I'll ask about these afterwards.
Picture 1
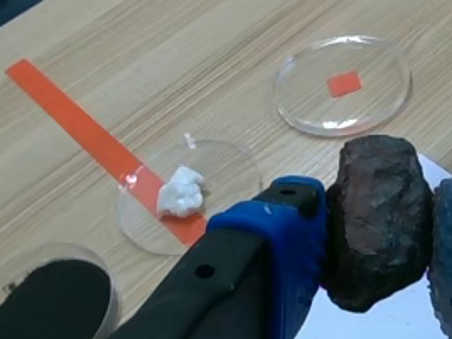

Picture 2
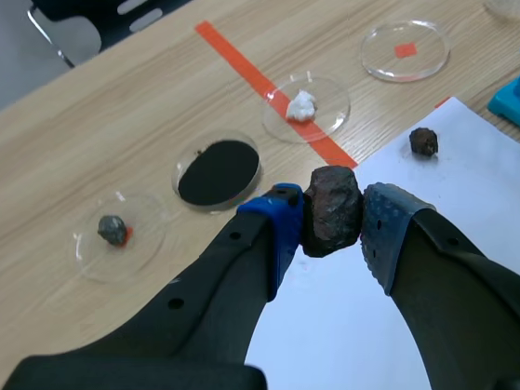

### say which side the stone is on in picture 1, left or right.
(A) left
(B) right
B

